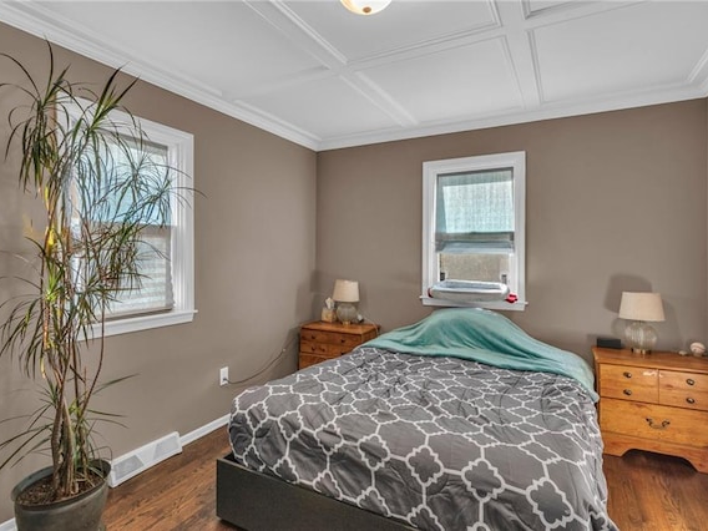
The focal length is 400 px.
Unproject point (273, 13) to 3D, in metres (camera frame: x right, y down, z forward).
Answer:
(-0.41, -1.28, 2.03)

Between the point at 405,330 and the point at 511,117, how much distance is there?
6.73ft

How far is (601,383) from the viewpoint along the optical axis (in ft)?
9.35

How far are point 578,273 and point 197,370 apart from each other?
3.12m

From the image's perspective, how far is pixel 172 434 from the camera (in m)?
2.78

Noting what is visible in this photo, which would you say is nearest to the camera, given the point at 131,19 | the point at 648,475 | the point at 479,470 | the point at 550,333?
the point at 479,470

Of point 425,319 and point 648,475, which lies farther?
point 425,319

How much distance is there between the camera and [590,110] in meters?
3.26

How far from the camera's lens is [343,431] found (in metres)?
1.80

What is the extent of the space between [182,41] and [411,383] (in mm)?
2396

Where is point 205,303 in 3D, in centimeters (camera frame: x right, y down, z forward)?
(-115, 29, 307)

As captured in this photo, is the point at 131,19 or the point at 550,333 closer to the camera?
the point at 131,19

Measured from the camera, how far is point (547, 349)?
10.2 ft

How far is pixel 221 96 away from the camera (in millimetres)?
3059

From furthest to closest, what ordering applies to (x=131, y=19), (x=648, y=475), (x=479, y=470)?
(x=648, y=475) > (x=131, y=19) > (x=479, y=470)

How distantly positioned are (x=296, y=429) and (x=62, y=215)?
4.71ft

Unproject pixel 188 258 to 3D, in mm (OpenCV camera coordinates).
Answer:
(-1211, -50, 2908)

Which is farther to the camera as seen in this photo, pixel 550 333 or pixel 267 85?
pixel 550 333

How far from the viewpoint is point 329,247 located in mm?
4380

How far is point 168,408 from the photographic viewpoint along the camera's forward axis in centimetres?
279

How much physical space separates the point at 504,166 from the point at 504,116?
1.38 ft

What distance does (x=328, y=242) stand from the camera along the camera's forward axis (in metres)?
4.39

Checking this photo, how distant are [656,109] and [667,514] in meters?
2.71
